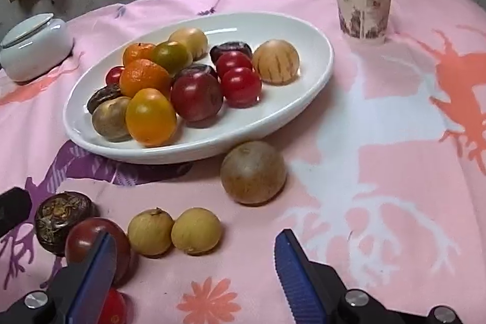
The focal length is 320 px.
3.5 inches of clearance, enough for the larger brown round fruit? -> Yes
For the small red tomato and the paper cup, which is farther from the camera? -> The paper cup
